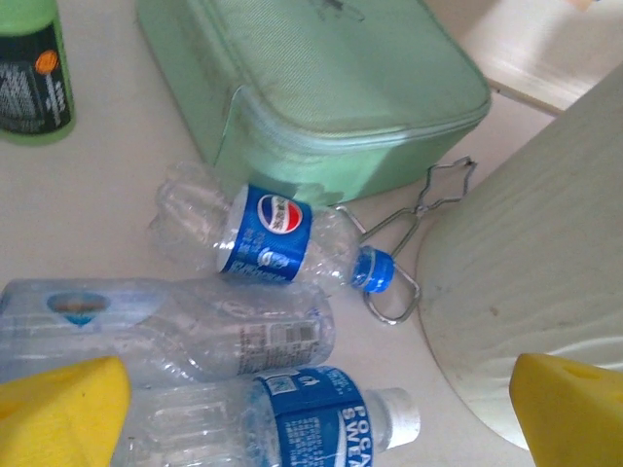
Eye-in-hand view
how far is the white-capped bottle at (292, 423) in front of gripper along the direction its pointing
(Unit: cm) 4.5
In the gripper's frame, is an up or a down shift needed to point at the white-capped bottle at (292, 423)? down
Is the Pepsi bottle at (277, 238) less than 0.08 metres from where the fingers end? Nope.
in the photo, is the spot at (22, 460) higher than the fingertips Nope.
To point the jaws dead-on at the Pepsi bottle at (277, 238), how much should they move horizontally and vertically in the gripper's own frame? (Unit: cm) left: 2.2, then down: 2.4
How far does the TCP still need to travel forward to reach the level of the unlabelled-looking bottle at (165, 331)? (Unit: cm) 6.9
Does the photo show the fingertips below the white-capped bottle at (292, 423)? Nope.
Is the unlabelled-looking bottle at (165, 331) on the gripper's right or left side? left
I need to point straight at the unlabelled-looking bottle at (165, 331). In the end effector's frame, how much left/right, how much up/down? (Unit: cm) left: 7.0, then down: 4.5
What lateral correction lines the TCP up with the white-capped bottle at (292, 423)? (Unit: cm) left: 1.0
